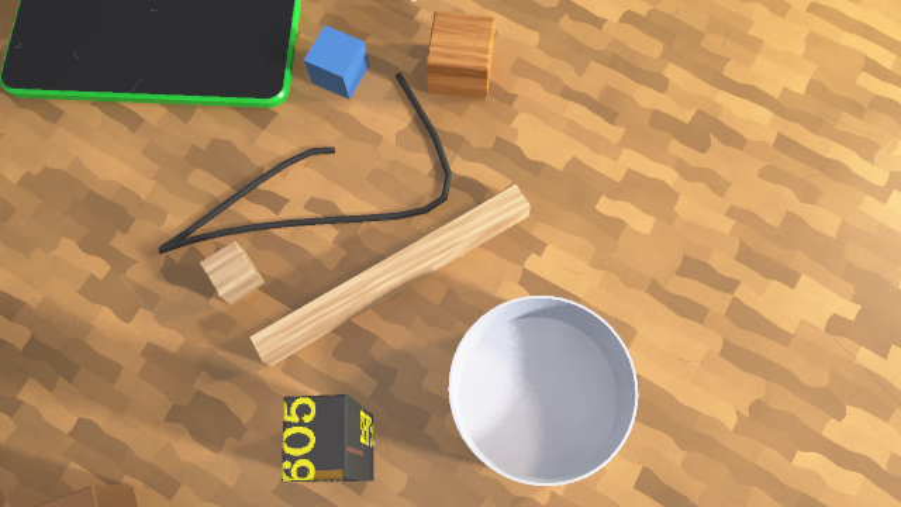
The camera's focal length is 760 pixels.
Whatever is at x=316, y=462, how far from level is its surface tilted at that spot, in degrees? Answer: 0 deg
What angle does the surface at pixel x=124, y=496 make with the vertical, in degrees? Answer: 0 deg
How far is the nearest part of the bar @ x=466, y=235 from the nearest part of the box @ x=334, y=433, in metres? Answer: 0.035 metres
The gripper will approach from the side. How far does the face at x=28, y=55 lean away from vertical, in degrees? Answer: 90 deg
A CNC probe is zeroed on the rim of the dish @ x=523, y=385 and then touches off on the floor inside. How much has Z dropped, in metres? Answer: 0.027 metres
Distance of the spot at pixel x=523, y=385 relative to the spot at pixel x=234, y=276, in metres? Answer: 0.147 metres
